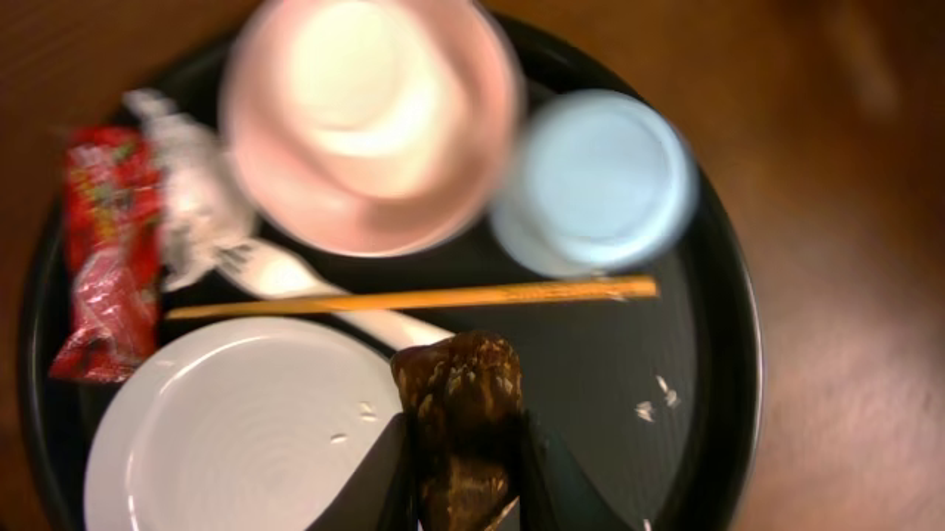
> For a grab at the centre of this view, which way should the robot correct to get the red wrapper, left or right?
Left.
> To drop the red wrapper out of the shot soonest, which way should the camera pan, left or right?
Right.
